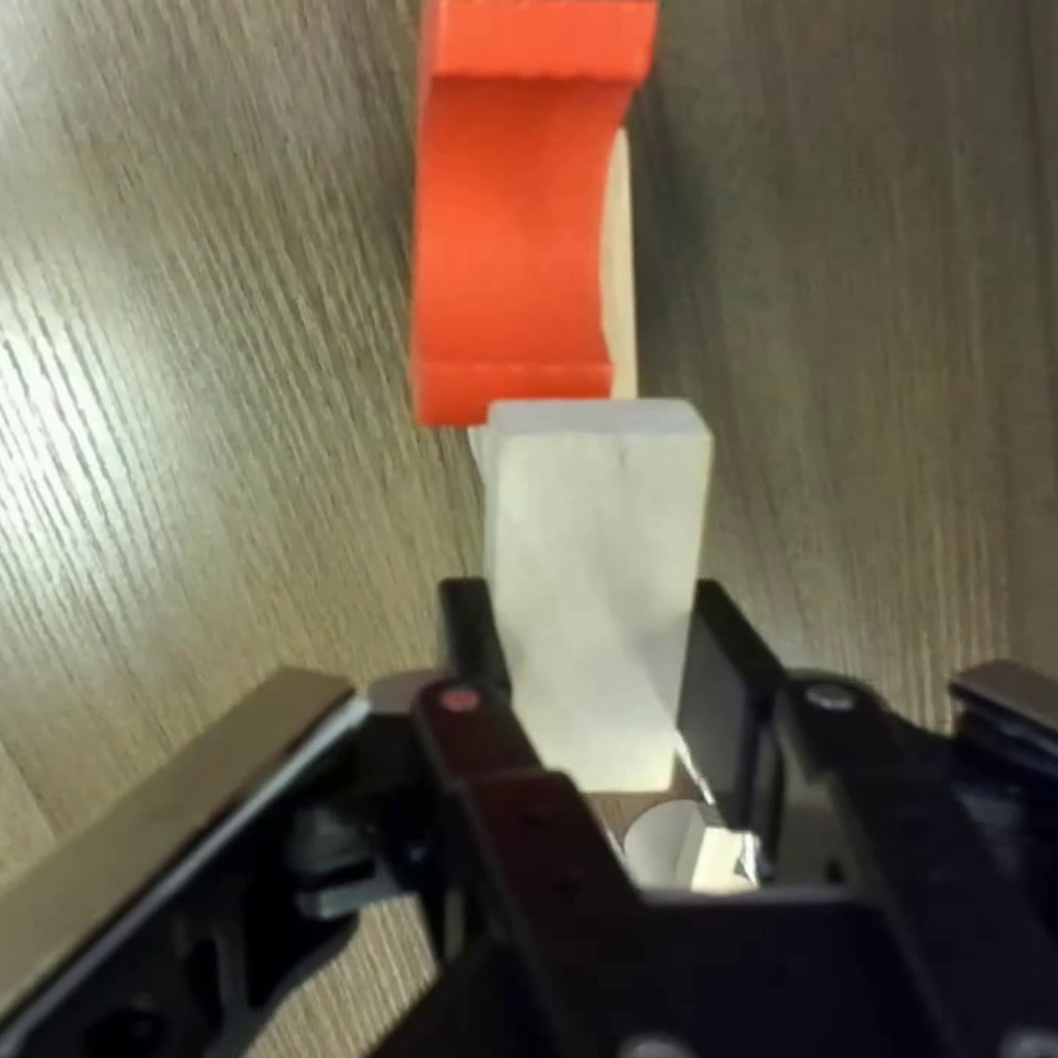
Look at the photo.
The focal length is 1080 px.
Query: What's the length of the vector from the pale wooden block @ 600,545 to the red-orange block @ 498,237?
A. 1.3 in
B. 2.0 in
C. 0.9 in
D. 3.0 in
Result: B
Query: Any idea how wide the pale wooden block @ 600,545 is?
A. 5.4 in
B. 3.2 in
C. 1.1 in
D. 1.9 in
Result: C
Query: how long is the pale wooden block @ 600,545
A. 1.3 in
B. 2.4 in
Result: B
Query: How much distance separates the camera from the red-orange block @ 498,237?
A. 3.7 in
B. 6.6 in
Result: B
